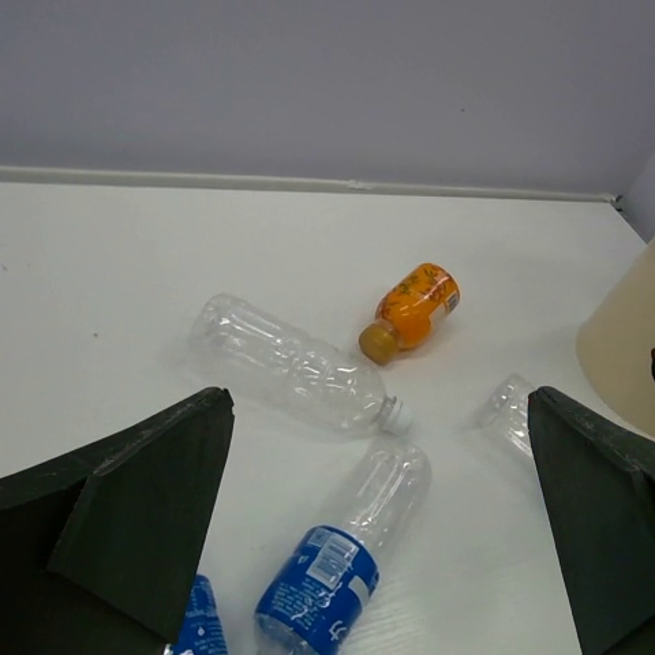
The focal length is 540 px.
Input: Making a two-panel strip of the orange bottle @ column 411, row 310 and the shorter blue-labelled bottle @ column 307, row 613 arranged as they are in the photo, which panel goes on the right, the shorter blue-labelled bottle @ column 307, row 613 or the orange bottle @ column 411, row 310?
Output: the orange bottle
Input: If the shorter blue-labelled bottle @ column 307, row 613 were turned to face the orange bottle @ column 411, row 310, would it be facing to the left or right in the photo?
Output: right
